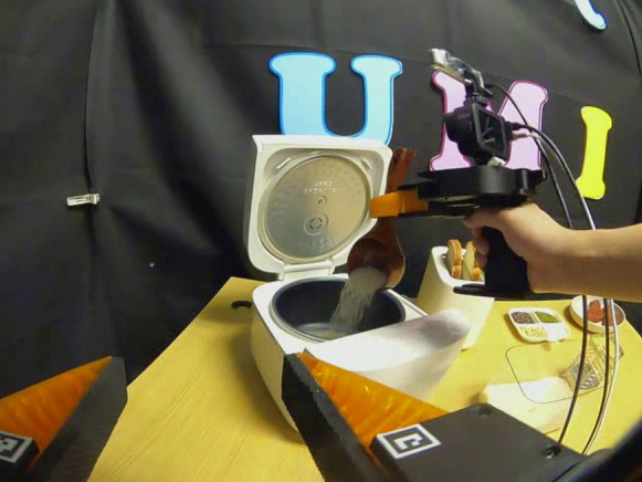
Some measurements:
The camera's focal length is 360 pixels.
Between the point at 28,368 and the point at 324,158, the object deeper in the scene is the point at 28,368.
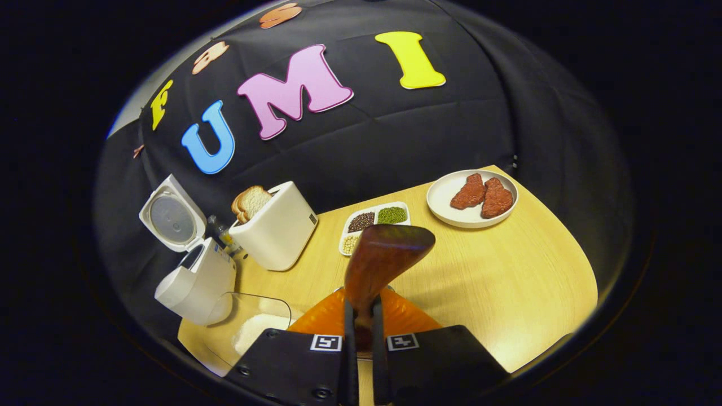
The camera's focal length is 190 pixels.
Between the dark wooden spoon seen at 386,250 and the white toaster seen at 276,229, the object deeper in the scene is the white toaster.
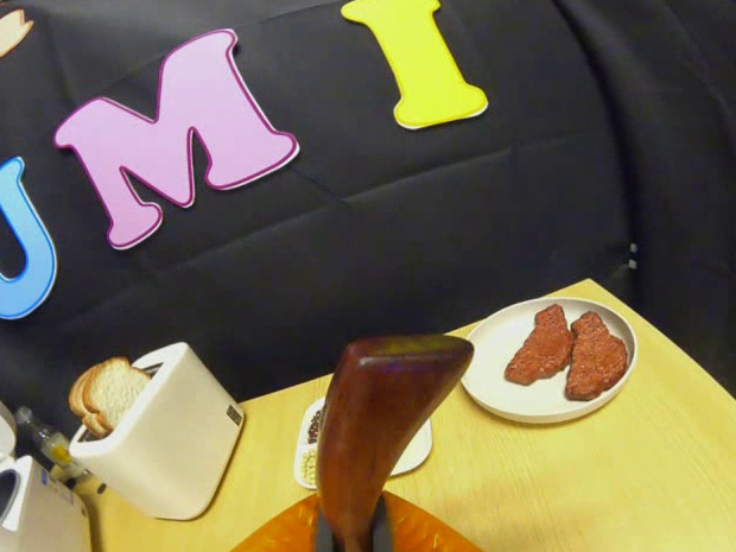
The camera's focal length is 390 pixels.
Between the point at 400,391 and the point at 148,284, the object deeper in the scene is the point at 148,284.
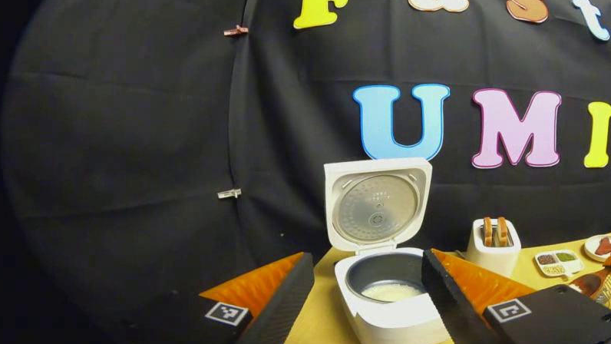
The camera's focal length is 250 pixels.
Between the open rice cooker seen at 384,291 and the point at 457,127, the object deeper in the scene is the point at 457,127.
